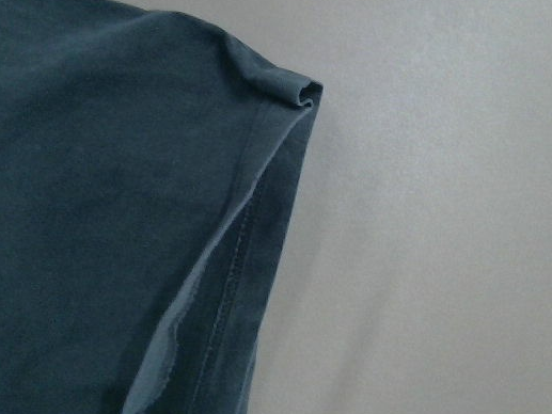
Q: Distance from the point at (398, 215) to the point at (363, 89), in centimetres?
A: 6.7
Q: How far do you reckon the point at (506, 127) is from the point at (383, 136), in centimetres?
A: 7.0
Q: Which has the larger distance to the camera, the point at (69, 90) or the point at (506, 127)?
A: point at (506, 127)
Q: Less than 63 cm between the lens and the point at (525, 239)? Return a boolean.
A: True
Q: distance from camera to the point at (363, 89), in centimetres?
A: 25.7
